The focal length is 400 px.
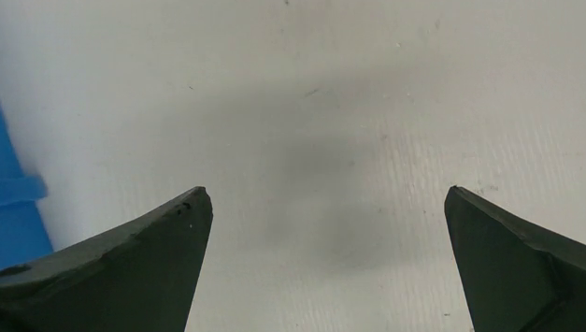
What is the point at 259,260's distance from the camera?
0.277 metres

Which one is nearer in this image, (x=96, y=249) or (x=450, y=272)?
(x=96, y=249)

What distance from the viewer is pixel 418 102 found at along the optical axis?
26.3cm

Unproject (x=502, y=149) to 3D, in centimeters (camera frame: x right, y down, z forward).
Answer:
(14.1, -1.1, 25.8)

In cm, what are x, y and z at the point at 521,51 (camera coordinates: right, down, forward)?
(15.4, -7.7, 25.4)

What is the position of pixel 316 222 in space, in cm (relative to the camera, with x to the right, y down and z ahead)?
(1.6, 3.7, 27.2)

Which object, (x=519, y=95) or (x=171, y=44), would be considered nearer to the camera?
(x=519, y=95)

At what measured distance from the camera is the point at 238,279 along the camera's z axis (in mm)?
279

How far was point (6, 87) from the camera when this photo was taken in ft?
0.951

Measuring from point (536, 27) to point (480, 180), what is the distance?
0.111 m

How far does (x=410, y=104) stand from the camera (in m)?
0.263

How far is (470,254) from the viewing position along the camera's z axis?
0.398ft

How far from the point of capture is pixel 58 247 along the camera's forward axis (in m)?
0.289

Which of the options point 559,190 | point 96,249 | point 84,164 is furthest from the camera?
point 84,164

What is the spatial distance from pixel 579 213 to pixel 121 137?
314 millimetres

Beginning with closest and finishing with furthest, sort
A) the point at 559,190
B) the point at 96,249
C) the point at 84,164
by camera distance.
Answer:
the point at 96,249
the point at 559,190
the point at 84,164

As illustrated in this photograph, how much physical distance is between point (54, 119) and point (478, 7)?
11.68 inches

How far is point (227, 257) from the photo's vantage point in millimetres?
279

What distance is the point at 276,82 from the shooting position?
272 millimetres

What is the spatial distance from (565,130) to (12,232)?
0.354 meters

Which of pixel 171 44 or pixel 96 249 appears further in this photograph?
pixel 171 44

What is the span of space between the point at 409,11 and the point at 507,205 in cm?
14.6

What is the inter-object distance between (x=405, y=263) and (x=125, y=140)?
0.205 metres
